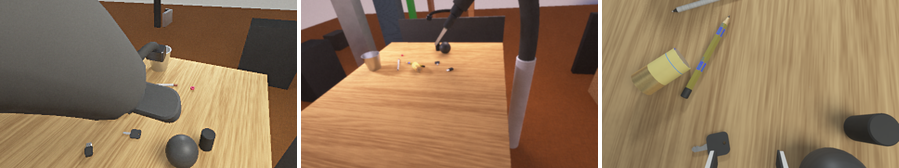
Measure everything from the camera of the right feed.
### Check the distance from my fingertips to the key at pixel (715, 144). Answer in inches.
The fingertips are 4 in from the key at pixel (715, 144).

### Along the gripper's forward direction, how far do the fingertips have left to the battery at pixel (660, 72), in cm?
Close to 10 cm.

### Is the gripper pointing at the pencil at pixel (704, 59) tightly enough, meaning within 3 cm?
no

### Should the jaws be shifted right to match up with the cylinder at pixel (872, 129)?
yes

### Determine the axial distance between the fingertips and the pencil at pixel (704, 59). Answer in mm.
The pencil at pixel (704, 59): 133 mm.

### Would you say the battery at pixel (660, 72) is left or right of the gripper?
Left, I think.

